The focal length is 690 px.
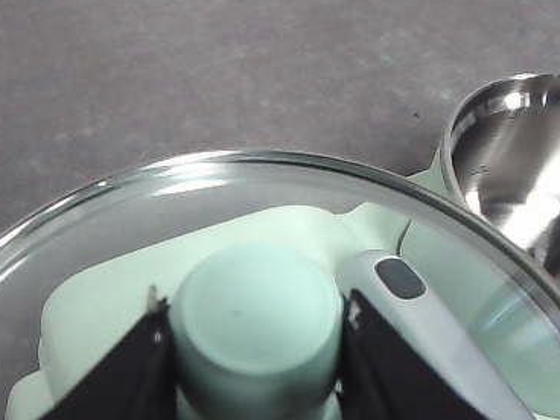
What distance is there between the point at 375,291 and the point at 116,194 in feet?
0.500

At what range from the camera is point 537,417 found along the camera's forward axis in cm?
30.3

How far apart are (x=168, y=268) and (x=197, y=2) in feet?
1.561

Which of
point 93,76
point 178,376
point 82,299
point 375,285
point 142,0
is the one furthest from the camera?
point 142,0

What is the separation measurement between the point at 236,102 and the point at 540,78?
0.244 metres

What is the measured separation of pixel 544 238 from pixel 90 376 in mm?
372

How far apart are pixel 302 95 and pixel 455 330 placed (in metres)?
0.301

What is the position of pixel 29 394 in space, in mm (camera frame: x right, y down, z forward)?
(-108, 80, 304)

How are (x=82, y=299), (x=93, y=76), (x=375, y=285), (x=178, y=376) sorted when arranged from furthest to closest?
(x=93, y=76), (x=375, y=285), (x=82, y=299), (x=178, y=376)

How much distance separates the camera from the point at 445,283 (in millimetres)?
303

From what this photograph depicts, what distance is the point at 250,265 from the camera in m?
0.119

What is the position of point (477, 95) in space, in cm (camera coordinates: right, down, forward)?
(9.7, -5.7, 34.2)

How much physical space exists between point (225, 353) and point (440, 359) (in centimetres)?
19.5

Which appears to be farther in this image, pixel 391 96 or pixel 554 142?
pixel 391 96

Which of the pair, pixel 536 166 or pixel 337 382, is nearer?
pixel 337 382

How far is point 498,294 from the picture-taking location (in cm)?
17.1

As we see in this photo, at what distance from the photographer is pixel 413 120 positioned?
54.9 cm

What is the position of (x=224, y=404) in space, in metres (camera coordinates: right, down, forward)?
(-0.008, 0.029, 0.107)

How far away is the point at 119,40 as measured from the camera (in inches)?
22.21

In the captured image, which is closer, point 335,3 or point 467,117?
point 467,117

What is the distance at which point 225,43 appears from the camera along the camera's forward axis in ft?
1.902

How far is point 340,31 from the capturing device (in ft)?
1.998

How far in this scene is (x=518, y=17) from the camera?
65.7 centimetres
